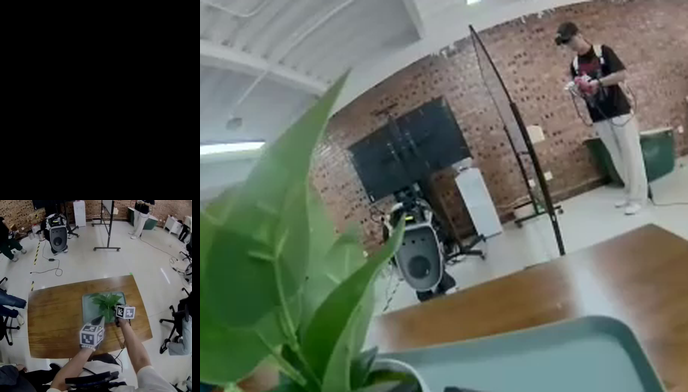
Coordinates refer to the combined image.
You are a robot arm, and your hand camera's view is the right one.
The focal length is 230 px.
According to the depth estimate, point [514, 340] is 0.18m from the camera.
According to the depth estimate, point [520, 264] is 1.80m from the camera.
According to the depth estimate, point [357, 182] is 3.30m from the camera.
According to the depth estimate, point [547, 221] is 2.44m from the camera.
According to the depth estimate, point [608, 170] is 2.76m from the camera.
